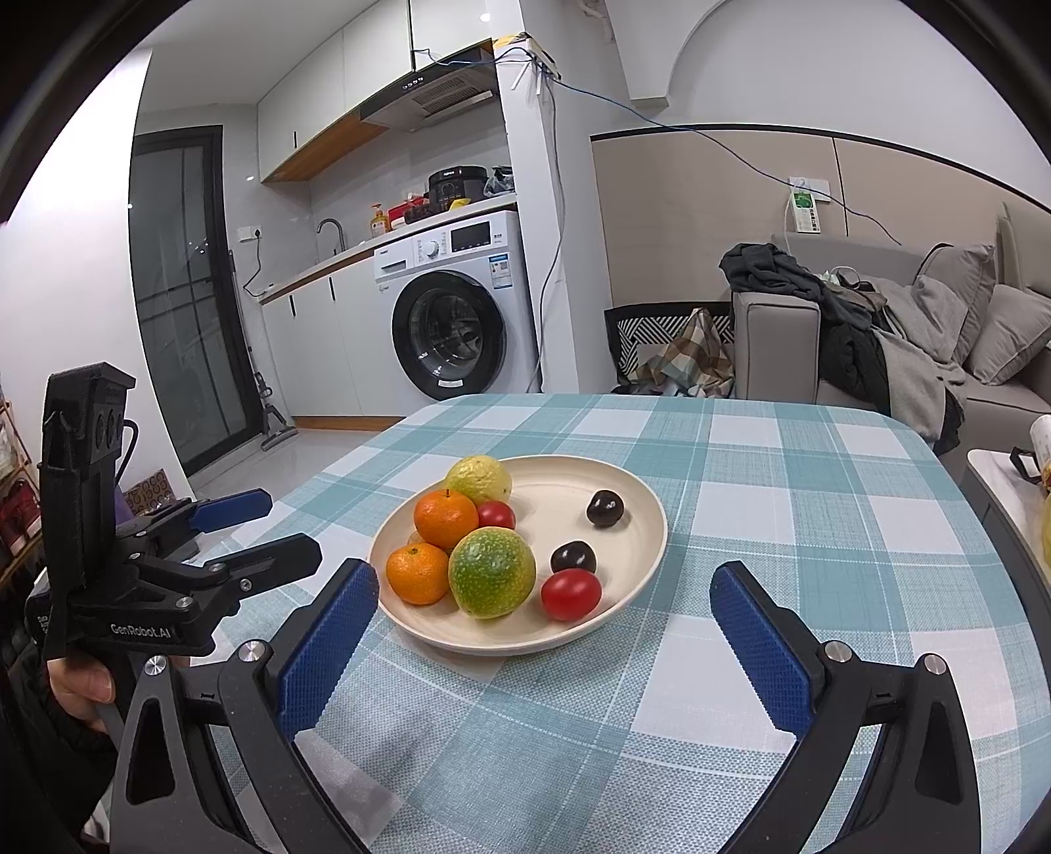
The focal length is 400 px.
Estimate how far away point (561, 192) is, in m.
1.079
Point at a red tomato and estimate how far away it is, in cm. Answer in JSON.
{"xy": [571, 594], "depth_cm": 19.7}
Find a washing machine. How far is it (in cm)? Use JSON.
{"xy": [454, 289], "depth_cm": 123.6}
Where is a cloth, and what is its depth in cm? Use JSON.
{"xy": [632, 736], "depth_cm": 14.4}
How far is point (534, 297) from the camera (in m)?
1.212
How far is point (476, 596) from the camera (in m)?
0.197
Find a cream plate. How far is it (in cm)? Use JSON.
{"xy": [552, 491], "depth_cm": 32.9}
